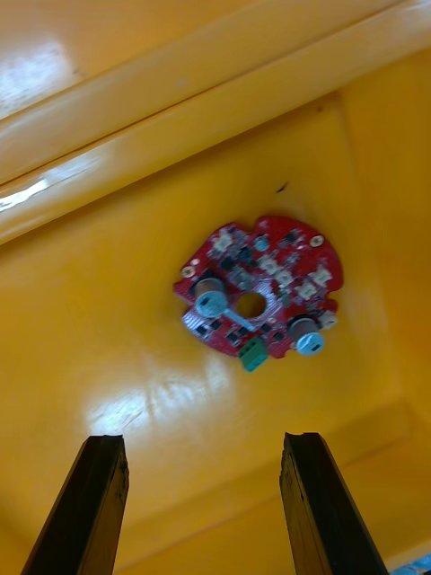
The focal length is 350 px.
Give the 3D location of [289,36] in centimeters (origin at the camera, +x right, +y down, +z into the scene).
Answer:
(2.4, -7.0, 10.1)

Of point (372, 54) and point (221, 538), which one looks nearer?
point (372, 54)

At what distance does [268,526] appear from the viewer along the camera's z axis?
10.60 inches

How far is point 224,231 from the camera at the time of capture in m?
0.18

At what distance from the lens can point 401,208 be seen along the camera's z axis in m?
0.17

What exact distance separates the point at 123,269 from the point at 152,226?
28 mm

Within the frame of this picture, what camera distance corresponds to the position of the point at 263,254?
185 millimetres

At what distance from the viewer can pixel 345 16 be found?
101mm

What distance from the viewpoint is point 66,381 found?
0.21 meters

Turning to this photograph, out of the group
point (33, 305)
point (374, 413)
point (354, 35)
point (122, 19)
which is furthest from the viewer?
point (374, 413)

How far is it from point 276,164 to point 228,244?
49mm

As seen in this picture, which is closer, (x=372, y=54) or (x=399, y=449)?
(x=372, y=54)

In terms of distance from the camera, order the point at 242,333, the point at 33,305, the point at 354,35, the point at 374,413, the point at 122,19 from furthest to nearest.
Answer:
the point at 374,413
the point at 242,333
the point at 33,305
the point at 122,19
the point at 354,35

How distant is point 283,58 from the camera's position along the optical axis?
0.10m

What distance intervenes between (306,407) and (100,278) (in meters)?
0.17

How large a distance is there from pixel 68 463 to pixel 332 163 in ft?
0.81

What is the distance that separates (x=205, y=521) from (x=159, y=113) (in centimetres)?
30.0

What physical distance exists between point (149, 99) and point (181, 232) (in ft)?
0.29

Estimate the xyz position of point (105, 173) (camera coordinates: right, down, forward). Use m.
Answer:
(-0.031, -0.032, 0.108)

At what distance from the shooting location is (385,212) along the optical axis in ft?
0.62

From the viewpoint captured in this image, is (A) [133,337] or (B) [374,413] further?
(B) [374,413]

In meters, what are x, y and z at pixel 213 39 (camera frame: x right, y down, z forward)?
(0.002, -0.067, 0.099)

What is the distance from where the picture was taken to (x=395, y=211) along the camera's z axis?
180mm
